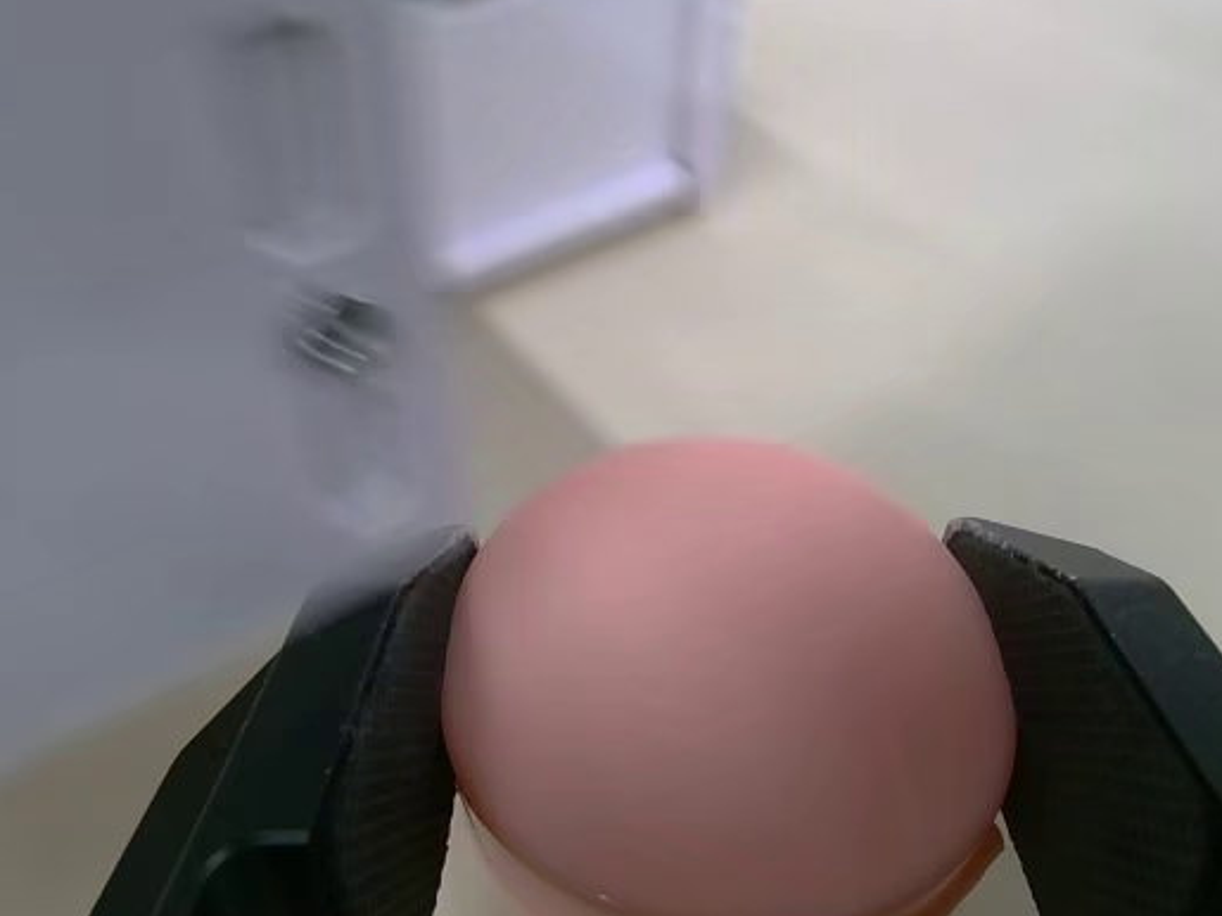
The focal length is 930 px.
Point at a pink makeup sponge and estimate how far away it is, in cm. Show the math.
Position in the image: (734, 708)
Endpoints: (469, 821), (990, 621)
Size in pixels = sqrt((990 - 469)^2 + (821 - 621)^2) = 558 px
True size: about 4.8 cm
Distance from the camera = focal length * true size / size in pixels = 930 * 4.8 / 558 = 8.0 cm
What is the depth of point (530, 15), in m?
0.18
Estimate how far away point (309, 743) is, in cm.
6.1
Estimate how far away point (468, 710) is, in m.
0.08
